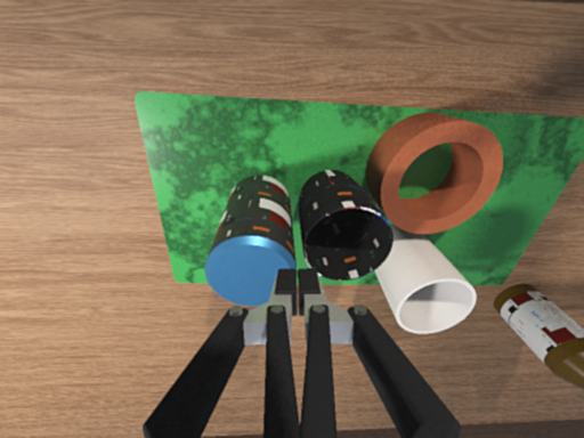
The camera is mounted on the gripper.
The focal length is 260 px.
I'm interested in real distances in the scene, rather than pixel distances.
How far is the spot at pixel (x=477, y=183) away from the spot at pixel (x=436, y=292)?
12.4 centimeters

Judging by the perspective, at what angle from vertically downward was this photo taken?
30°

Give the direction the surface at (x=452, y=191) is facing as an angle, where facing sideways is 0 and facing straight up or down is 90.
0°

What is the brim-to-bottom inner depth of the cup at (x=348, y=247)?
8.9 centimeters

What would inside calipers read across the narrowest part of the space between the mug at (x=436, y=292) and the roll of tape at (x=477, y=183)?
1.3 centimeters

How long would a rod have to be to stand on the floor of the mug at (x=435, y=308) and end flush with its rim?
9.6 centimeters

